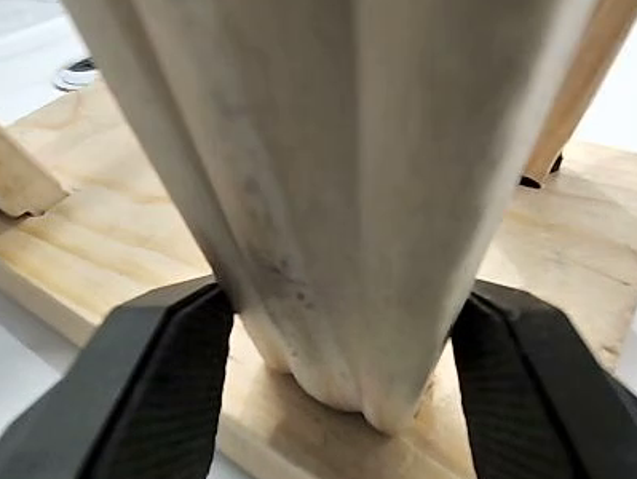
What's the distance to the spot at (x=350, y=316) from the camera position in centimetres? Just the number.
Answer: 6.8
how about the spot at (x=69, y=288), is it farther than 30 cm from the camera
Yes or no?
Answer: No.
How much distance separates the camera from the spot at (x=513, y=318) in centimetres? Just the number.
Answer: 6.8
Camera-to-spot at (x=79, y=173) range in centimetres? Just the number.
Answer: 18.5
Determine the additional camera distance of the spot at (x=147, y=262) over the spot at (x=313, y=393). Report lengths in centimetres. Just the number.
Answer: 4.5
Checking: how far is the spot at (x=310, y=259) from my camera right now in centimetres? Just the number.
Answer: 6.1
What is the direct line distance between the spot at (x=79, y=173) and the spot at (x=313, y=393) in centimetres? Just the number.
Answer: 13.4
